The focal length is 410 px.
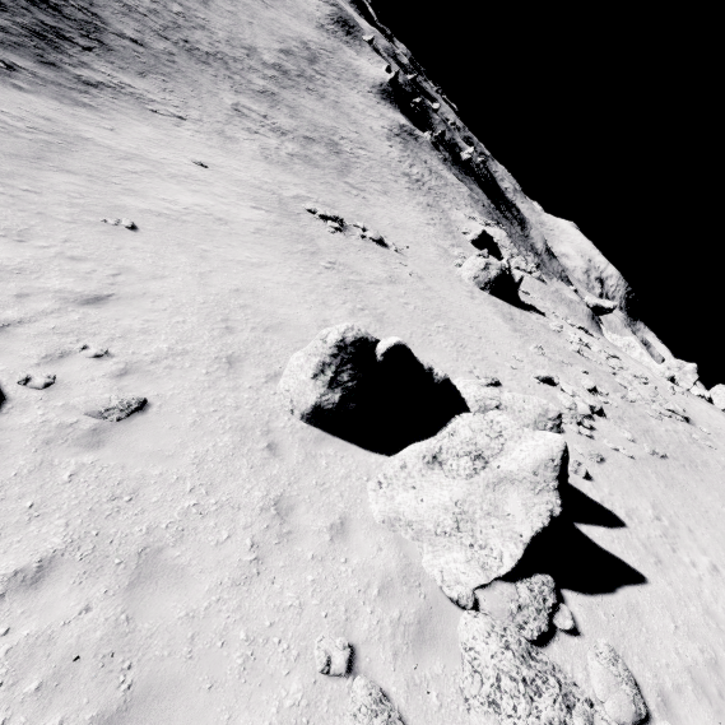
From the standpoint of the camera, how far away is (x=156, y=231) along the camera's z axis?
13976 mm

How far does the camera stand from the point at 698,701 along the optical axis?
6.75 m

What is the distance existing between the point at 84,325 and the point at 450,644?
927 centimetres

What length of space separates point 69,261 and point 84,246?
1066mm

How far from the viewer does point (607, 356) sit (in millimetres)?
27715

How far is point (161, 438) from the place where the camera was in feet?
24.1

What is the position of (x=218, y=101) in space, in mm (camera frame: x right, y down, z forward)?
(-12085, -22099, 35688)

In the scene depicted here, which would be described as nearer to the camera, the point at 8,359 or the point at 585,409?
the point at 8,359

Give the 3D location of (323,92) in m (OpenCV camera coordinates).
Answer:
(-5.66, -39.95, 61.71)

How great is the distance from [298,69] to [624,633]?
2911 inches

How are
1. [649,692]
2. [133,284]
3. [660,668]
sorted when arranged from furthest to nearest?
[133,284] > [660,668] > [649,692]

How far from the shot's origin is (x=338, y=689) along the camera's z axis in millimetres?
5199

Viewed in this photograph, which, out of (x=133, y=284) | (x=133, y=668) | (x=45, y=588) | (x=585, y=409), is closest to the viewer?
(x=133, y=668)

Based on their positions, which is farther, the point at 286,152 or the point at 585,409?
the point at 286,152

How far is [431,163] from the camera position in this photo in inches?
3040

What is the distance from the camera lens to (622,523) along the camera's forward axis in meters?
10.4

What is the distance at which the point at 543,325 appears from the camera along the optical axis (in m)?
28.9

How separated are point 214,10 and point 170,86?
35295mm

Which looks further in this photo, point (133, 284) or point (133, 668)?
point (133, 284)

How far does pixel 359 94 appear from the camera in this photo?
7592cm

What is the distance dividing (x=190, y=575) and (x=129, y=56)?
3641 centimetres

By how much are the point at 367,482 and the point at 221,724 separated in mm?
4472

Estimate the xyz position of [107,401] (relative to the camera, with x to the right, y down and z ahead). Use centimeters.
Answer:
(-450, 71, 743)
